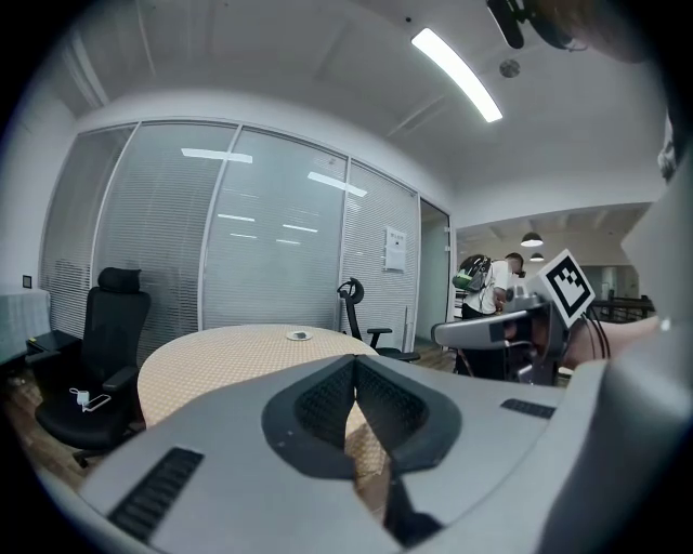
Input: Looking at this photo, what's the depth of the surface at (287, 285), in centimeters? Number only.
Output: 122.3
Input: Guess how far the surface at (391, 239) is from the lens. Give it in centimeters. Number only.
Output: 172.9
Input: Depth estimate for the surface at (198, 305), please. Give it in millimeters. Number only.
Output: 893
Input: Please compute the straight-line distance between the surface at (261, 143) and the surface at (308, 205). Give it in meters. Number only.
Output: 0.701
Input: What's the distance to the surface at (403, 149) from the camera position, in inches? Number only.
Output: 73.7
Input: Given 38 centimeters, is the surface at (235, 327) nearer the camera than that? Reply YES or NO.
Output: NO
